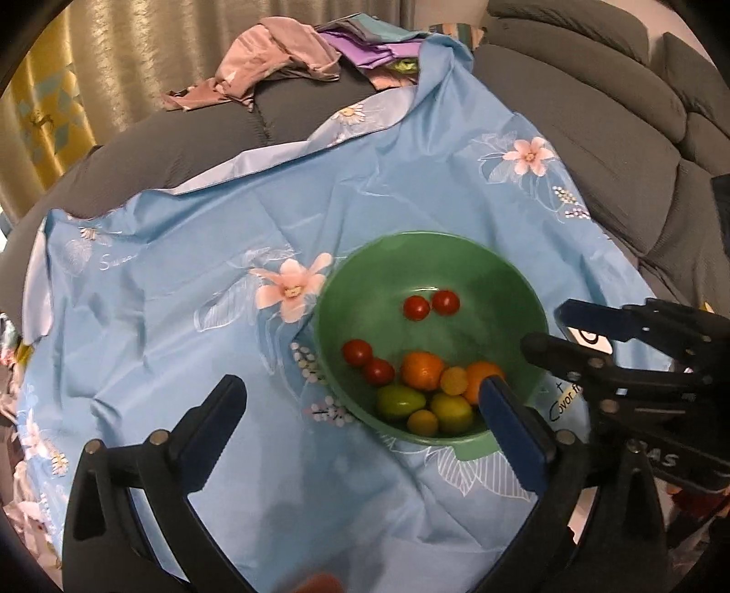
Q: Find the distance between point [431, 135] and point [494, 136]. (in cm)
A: Around 15.4cm.
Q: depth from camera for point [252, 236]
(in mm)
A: Around 389mm.
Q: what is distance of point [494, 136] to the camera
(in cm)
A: Around 52.2cm.
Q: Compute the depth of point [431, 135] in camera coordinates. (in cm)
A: Around 54.6cm.
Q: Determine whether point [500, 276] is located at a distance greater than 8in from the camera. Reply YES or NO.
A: YES.
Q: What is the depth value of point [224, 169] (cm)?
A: Around 43.5cm.
